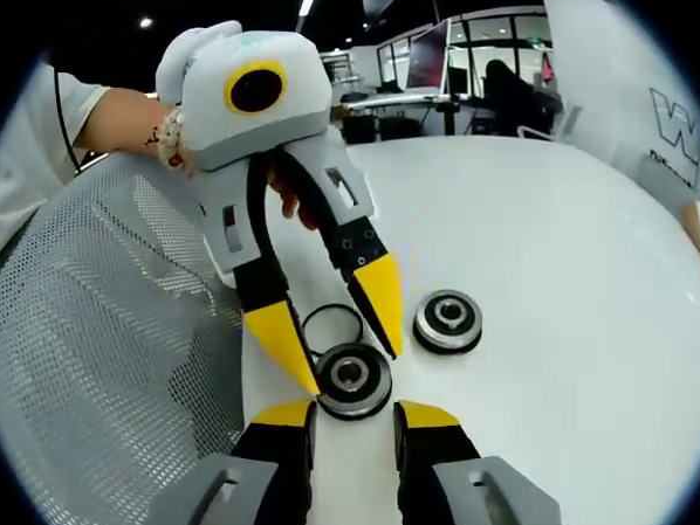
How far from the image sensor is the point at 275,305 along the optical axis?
106 millimetres

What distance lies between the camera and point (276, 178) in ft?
0.522

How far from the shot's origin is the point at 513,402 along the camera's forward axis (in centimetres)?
10.3

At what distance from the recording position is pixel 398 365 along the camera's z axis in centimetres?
13.7

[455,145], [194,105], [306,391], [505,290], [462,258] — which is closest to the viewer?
[194,105]

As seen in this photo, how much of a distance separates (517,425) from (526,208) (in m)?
0.268

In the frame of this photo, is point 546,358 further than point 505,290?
No

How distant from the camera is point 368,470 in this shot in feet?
0.301

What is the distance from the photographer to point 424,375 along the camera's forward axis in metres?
0.129

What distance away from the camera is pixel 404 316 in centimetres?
16.4

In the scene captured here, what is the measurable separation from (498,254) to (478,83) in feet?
12.135

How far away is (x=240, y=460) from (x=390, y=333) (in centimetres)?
8.5

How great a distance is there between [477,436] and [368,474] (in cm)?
6.1

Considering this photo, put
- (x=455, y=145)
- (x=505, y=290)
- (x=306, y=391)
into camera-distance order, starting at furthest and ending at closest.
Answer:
(x=455, y=145) > (x=505, y=290) > (x=306, y=391)

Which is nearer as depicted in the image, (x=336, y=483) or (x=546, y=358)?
(x=336, y=483)

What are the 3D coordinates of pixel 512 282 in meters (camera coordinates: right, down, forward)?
(0.133, 0.014, 0.172)

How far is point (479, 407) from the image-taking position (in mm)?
107

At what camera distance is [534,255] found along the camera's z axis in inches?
7.54

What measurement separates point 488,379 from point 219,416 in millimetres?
176

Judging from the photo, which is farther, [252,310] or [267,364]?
[267,364]

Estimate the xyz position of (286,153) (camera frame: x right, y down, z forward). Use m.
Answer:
(-0.035, -0.059, 0.122)

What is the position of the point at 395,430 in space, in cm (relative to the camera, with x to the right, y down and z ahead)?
(2.2, 8.5, 10.3)

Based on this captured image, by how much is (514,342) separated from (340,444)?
0.127 m
